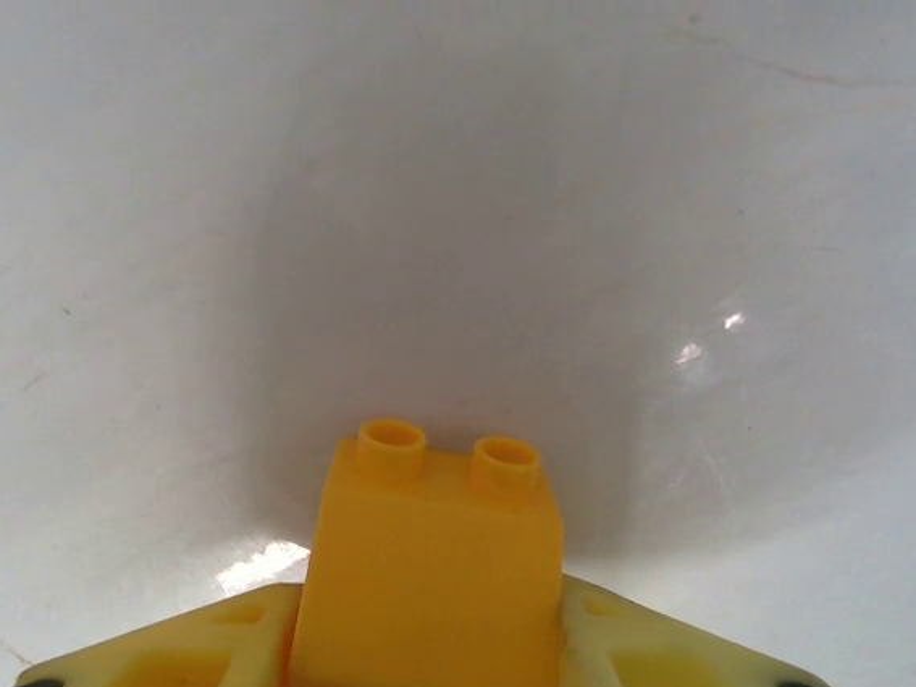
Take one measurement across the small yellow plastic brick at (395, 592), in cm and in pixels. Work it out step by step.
True size ≈ 3.2 cm
Edges: (307, 580), (558, 617)
Apparent size = √((558 − 307)² + (617 − 580)²) = 254 px
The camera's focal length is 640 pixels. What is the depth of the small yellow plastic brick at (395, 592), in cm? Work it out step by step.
Distance from the camera = focal length × true size / apparent size = 640 × 3.2 / 254 = 8.1 cm
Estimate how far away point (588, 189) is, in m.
0.08
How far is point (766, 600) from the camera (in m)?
0.10
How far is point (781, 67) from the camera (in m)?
0.07
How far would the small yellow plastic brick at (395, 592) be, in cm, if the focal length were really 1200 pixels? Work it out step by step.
Distance from the camera = focal length × true size / apparent size = 1200 × 3.2 / 254 = 15.1 cm
